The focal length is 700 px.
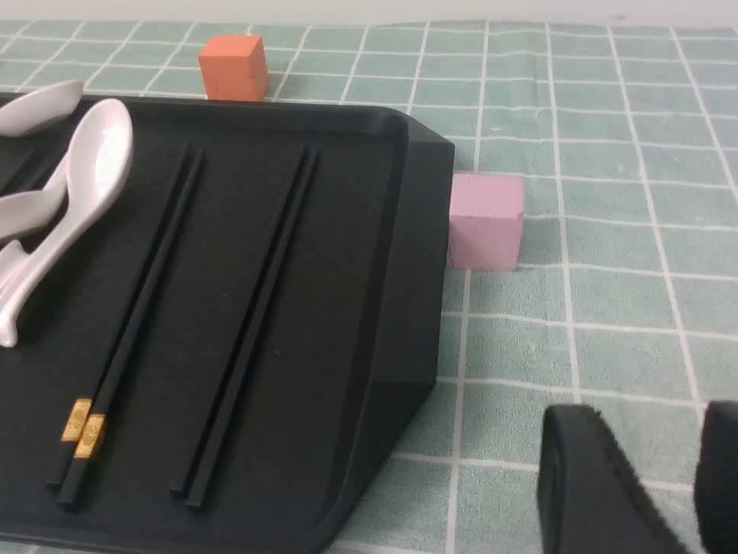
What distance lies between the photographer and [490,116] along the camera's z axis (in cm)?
46.8

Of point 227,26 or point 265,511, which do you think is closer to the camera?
point 265,511

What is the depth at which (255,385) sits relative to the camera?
30.0 centimetres

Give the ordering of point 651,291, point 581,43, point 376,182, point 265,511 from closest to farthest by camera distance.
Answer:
point 265,511
point 651,291
point 376,182
point 581,43

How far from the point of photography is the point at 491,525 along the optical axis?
0.25 m

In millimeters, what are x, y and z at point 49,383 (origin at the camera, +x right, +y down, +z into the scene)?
(-142, 47, 311)

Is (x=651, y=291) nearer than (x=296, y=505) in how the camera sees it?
No

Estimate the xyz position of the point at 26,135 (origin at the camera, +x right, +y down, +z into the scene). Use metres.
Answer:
(-0.226, -0.093, 0.465)

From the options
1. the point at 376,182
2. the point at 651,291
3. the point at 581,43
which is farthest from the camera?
the point at 581,43

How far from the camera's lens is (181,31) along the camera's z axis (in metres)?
0.61

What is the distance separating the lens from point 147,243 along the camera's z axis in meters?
0.38

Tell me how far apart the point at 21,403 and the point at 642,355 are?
270 millimetres

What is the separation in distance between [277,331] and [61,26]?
475 millimetres

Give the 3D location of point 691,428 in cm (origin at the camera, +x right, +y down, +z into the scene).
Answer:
(12.5, 5.9, 27.1)

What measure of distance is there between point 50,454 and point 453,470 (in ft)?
0.53

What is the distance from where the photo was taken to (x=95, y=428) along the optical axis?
0.938 ft

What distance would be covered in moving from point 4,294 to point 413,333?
0.655ft

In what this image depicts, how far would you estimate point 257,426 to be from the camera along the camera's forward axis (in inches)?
11.18

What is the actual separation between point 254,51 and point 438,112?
5.24 inches

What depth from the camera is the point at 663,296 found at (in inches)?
12.91

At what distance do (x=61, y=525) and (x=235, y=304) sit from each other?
124mm

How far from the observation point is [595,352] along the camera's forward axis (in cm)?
30.5
